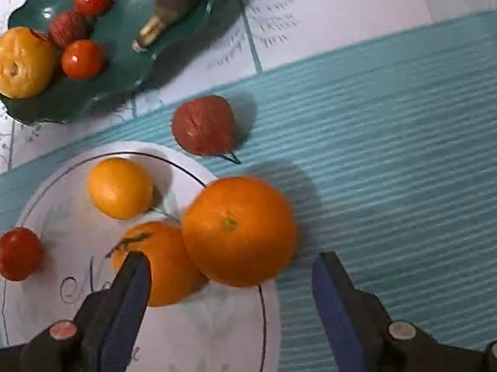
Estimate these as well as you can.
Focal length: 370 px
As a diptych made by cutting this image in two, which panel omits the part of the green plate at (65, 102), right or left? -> Right.
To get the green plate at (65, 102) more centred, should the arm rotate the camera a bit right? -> No.
